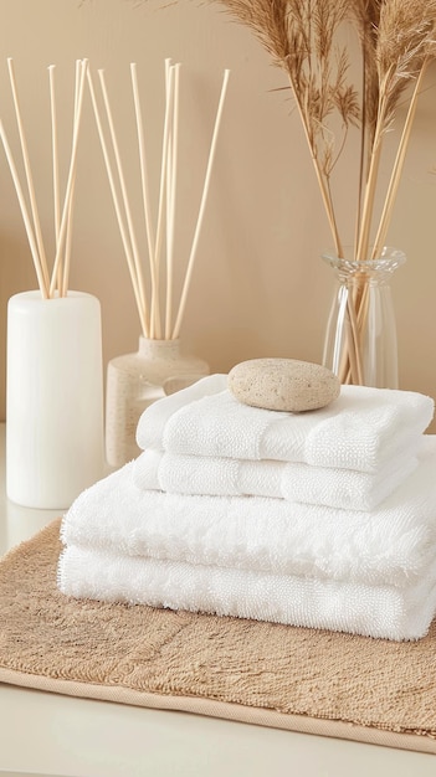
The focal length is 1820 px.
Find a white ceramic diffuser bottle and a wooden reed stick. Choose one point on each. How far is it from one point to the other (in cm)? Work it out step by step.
White ceramic diffuser bottle: pixel (54, 400), depth ≈ 131.4 cm
Wooden reed stick: pixel (160, 209), depth ≈ 138.0 cm
Offset in the image plane ≈ 16.3 cm
Depth offset = 138.0 - 131.4 = 6.6 cm
Straight-line distance = sqrt(offset in the image plane^2 + depth offset^2) = sqrt(16.3^2 + 6.6^2) = 17.6 cm
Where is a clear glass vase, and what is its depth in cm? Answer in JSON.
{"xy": [363, 320], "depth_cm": 134.0}
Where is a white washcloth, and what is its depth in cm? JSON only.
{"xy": [272, 479], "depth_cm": 110.4}
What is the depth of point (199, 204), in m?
1.454
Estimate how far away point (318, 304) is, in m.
1.452
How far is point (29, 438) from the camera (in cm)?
132.5
